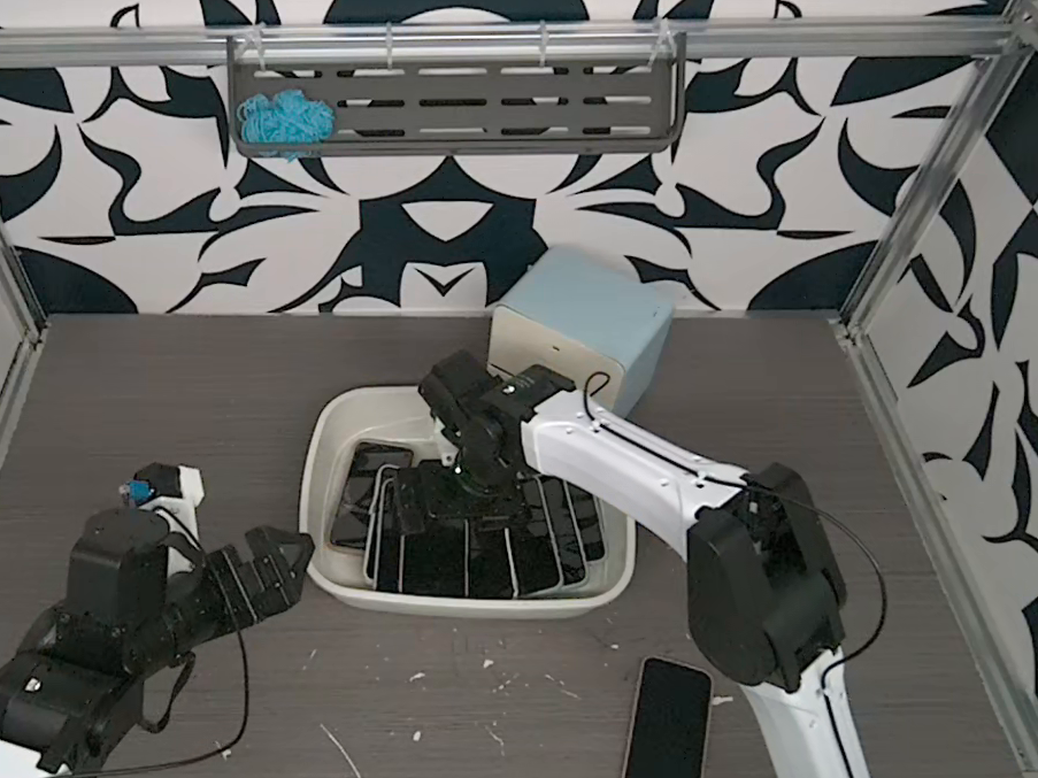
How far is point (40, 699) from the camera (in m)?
0.529
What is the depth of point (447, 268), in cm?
120.6
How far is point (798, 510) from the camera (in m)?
0.580
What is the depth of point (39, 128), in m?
1.030
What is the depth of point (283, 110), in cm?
92.2
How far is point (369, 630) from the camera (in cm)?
93.0
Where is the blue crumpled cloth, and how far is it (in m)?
(289, 123), 0.922 m
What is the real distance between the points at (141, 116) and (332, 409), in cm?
41.1
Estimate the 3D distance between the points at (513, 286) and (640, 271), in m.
0.271
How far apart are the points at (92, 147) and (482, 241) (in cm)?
50.3
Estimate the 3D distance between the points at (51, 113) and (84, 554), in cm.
66.5
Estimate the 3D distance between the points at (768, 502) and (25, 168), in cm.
93.3
